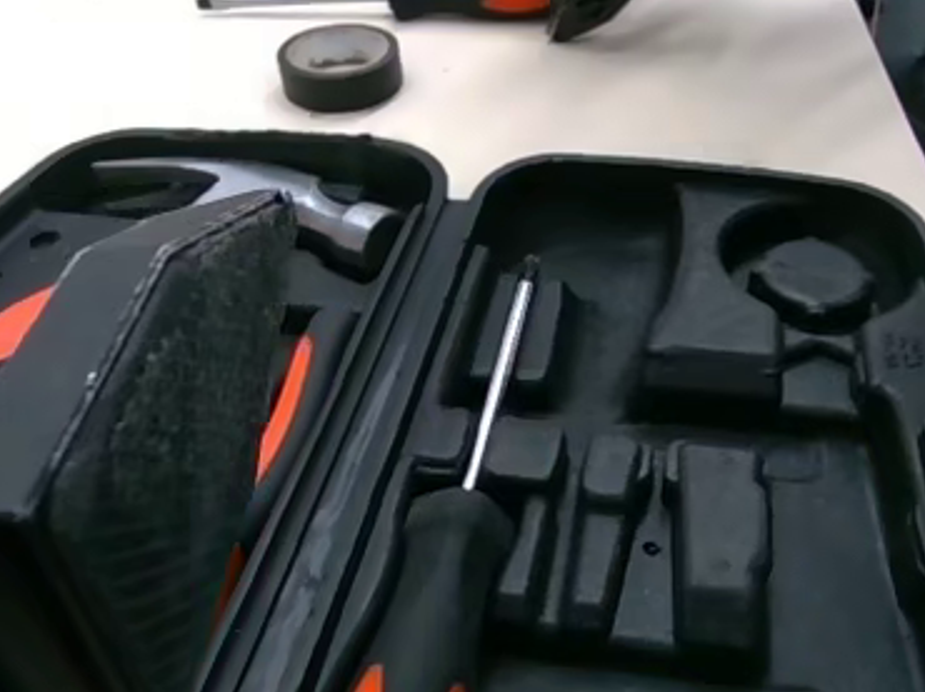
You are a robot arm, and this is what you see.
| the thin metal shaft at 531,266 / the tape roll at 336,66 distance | 6 inches |
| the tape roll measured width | 2 inches |
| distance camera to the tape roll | 15 inches |
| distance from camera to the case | 2 inches |
